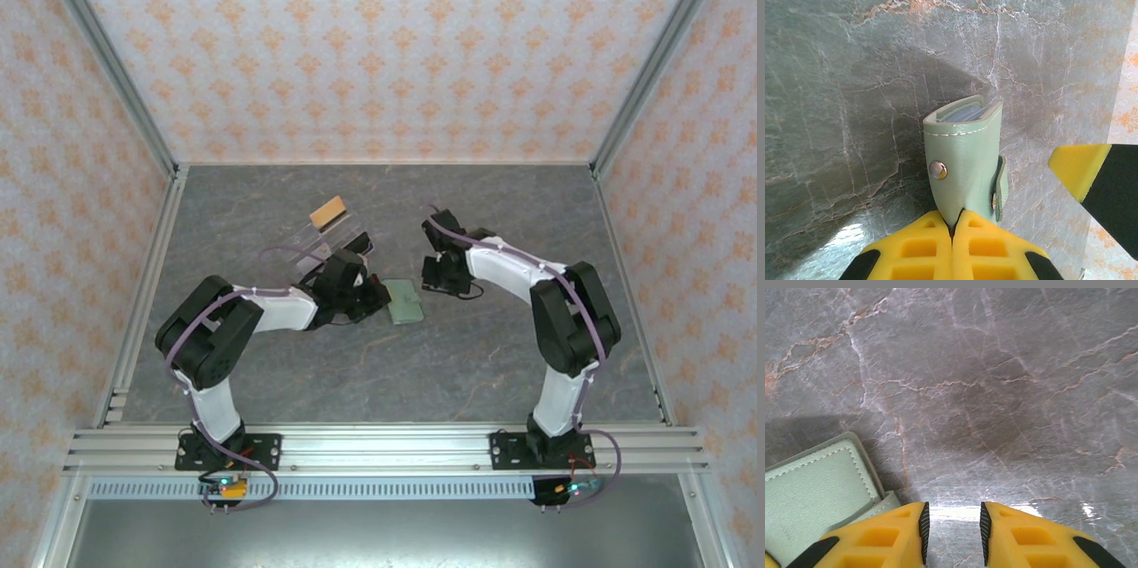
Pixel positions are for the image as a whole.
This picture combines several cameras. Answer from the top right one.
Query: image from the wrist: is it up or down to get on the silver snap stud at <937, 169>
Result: up
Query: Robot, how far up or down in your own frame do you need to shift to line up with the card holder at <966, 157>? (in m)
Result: 0.031 up
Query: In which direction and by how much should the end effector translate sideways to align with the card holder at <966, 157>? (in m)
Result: 0.005 right
